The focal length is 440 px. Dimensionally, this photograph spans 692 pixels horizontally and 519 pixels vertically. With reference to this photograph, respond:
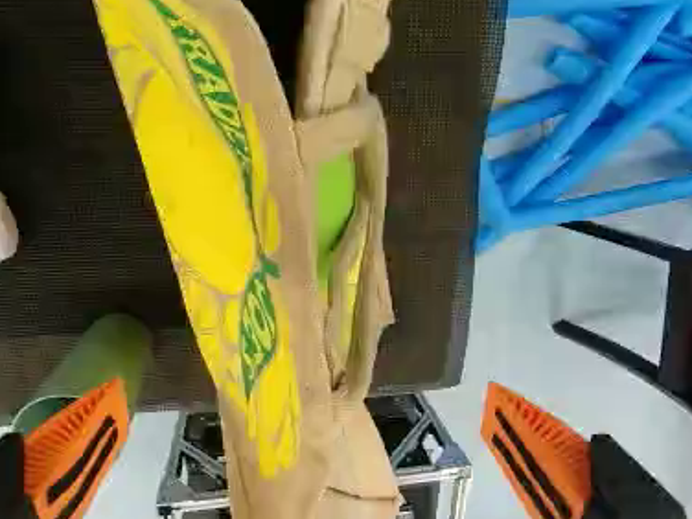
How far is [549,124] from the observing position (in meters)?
1.21

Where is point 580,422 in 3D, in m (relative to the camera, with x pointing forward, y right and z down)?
(1.543, 0.799, 0.562)

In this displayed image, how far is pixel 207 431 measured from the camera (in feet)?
2.75

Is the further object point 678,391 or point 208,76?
point 678,391

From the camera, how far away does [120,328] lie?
1.467ft

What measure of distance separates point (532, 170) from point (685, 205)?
604mm

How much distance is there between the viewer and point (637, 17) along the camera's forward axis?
1012 millimetres

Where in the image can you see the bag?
(196,142)

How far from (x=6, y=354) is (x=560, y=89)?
1.25 m

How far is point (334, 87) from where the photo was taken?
191 mm

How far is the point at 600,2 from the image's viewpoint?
949mm

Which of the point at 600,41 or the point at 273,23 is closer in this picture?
the point at 273,23

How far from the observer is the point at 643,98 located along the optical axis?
1.08m

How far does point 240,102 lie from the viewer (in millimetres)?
191

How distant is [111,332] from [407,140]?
375mm

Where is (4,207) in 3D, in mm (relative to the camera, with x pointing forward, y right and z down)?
(390, -321, -50)

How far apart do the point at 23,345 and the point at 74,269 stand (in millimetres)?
118

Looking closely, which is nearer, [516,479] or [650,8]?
[516,479]
